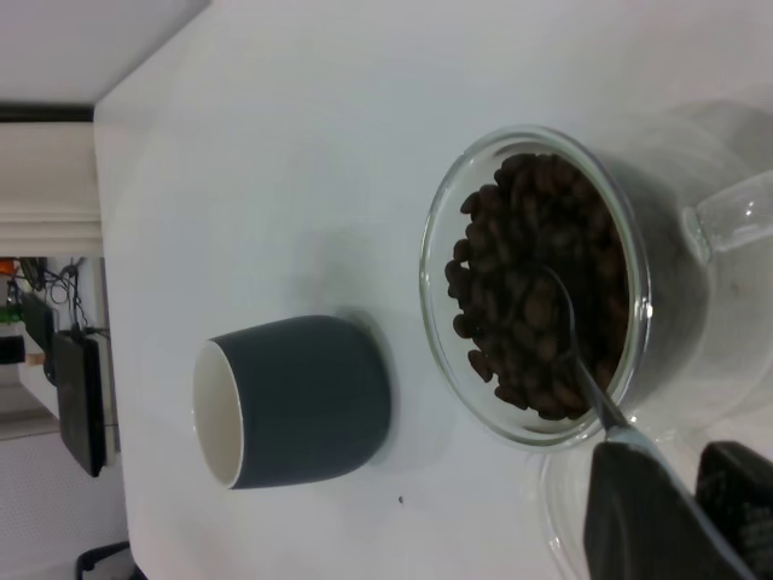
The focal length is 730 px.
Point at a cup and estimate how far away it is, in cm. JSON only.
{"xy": [294, 405], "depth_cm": 36.9}
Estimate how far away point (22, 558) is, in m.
2.734
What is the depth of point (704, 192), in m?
0.237
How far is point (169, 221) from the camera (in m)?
0.710
